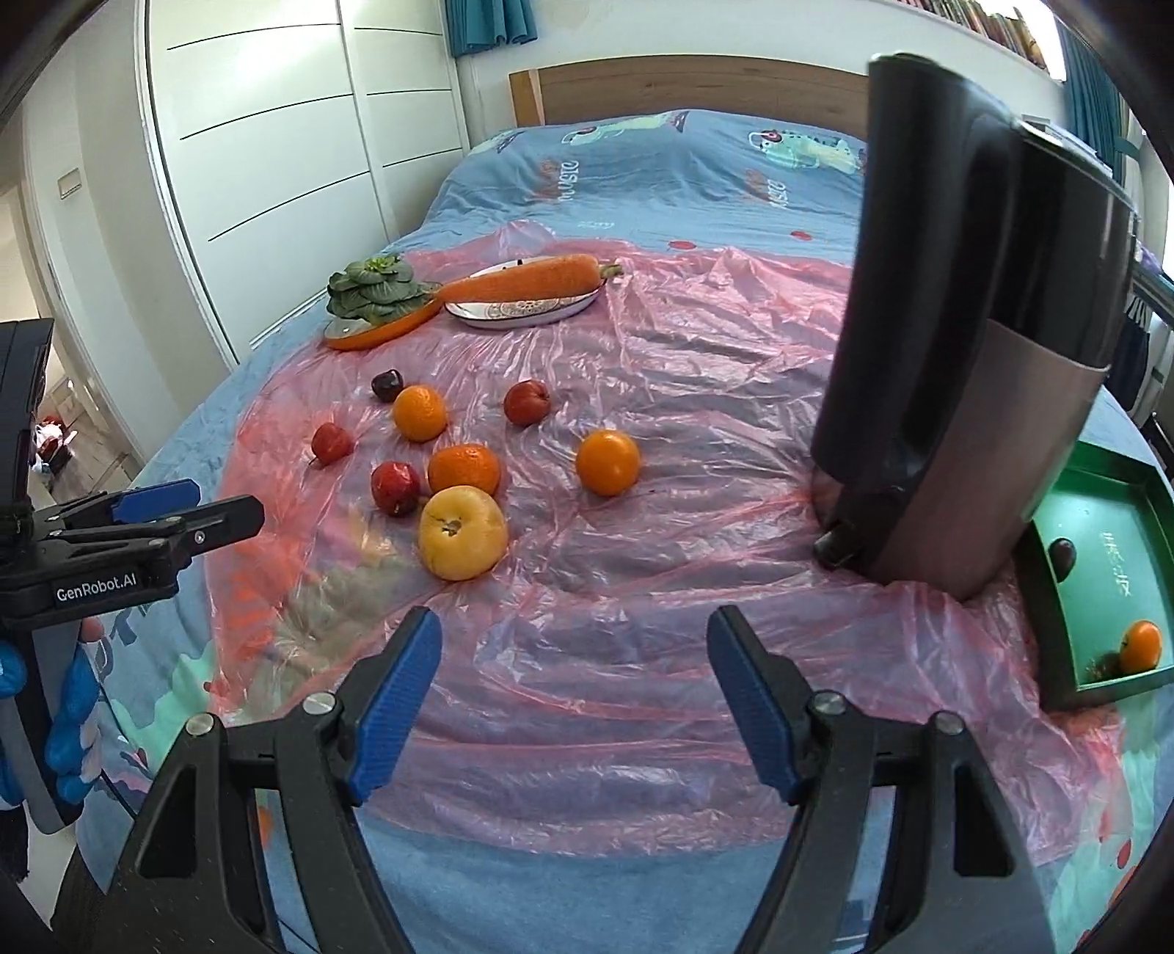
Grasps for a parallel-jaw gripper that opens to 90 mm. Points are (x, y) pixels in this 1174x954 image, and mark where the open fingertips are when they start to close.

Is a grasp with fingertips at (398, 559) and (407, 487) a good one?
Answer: No

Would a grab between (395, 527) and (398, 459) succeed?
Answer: Yes

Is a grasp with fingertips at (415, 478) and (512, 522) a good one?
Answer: No

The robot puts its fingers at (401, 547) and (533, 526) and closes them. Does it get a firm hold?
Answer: Yes

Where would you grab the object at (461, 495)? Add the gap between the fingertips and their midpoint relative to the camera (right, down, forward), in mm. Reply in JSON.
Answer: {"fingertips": [[407, 567], [519, 509]], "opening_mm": 72, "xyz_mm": [-62, 25, 246]}

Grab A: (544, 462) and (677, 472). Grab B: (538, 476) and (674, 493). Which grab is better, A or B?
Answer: A

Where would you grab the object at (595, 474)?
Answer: [[549, 458], [673, 471]]

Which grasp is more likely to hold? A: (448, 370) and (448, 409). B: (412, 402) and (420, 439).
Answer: B

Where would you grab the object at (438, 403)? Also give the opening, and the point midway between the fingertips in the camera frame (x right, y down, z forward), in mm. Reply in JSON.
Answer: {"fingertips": [[387, 420], [459, 404]], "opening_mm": 62, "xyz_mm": [-119, -64, 339]}

